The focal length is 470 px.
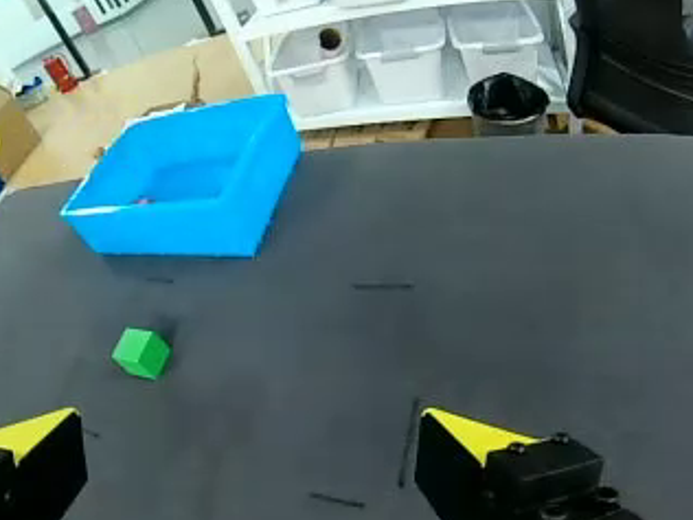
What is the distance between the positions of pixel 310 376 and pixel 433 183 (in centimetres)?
20.6

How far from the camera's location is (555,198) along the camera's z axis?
35.9cm

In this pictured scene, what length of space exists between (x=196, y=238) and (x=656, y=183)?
418 mm

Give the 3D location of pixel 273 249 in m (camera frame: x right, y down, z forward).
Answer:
(-0.065, -0.010, 0.409)

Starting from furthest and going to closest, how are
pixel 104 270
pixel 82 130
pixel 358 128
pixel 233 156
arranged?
pixel 82 130 > pixel 358 128 > pixel 233 156 > pixel 104 270

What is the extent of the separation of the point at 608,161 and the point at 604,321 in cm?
17.0

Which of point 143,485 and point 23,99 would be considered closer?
point 143,485

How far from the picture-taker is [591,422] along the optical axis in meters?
0.24

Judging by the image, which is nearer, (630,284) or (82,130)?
(630,284)

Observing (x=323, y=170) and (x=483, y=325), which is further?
(x=323, y=170)

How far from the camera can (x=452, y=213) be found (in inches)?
14.99

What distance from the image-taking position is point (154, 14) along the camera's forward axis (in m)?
3.16

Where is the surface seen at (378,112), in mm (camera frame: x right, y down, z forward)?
(121, -512, 1572)

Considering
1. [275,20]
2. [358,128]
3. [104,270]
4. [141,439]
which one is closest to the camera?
[141,439]

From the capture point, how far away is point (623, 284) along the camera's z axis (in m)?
0.29

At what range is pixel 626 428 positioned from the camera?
22.7cm

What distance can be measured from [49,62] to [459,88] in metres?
3.63

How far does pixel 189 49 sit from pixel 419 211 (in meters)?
3.19

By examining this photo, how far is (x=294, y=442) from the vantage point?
0.931ft

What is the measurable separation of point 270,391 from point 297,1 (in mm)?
1391

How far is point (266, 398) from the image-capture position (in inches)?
12.23

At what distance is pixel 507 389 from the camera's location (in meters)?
0.27

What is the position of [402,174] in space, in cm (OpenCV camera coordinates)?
(5.4, -8.0, 43.0)
